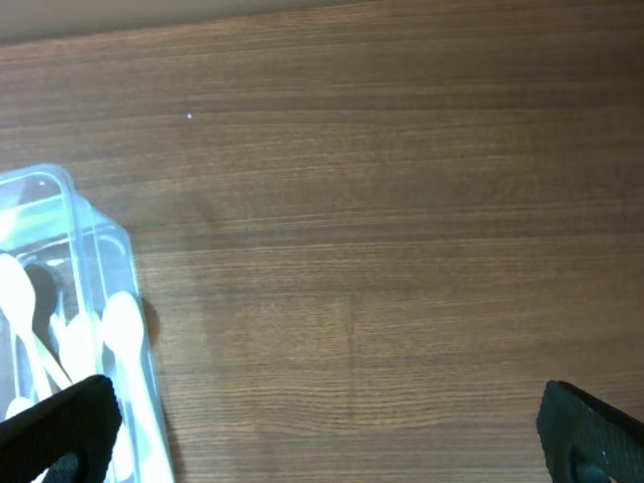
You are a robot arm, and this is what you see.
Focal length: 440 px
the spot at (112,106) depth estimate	40.9 cm
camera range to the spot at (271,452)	32.3 cm
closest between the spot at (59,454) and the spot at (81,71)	The spot at (59,454)
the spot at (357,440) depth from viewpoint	32.2 cm
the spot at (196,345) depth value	34.7 cm
